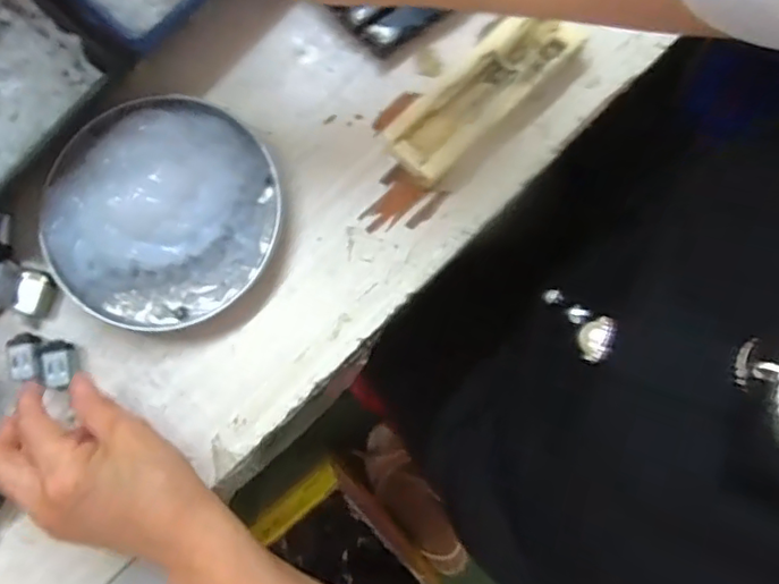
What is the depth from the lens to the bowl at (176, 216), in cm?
39.9
